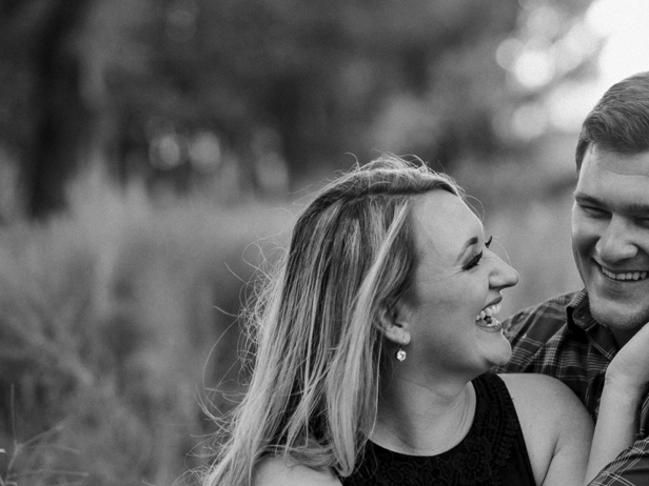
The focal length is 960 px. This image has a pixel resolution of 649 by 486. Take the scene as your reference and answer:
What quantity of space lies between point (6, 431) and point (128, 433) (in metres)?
0.83

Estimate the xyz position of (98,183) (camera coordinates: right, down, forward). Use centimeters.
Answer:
(-203, -54, 880)

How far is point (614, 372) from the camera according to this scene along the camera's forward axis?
2.46 meters

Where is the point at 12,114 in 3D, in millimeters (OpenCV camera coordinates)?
(-3658, -1518, 11529)

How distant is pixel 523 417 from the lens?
2.69m

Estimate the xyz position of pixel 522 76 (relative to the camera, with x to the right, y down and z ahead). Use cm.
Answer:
(542, -459, 2593)

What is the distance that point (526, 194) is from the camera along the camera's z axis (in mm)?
14000

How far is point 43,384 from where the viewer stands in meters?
5.45

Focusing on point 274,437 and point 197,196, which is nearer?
point 274,437

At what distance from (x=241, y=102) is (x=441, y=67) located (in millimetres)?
5136

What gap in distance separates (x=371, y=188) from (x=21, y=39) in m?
10.5

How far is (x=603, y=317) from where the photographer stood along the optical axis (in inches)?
104

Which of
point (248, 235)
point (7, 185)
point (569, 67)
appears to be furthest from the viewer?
point (569, 67)

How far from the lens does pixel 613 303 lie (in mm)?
2628

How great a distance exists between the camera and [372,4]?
76.1 feet

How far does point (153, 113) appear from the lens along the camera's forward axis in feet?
76.4

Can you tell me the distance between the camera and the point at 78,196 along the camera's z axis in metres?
8.86

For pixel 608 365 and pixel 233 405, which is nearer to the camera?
pixel 608 365

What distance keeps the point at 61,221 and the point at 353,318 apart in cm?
616

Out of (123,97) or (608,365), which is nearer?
(608,365)

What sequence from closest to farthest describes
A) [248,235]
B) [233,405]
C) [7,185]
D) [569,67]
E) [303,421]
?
[303,421] → [233,405] → [248,235] → [7,185] → [569,67]

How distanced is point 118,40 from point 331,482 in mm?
18131

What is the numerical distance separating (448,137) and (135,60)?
7299 mm
